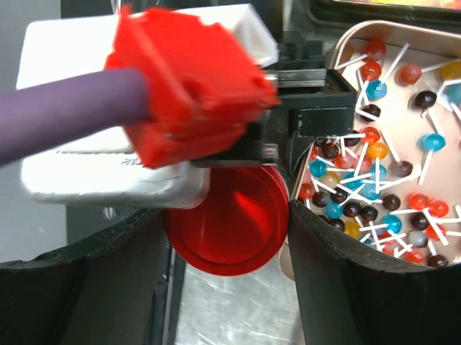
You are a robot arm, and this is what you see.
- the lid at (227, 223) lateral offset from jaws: right 1 millimetre
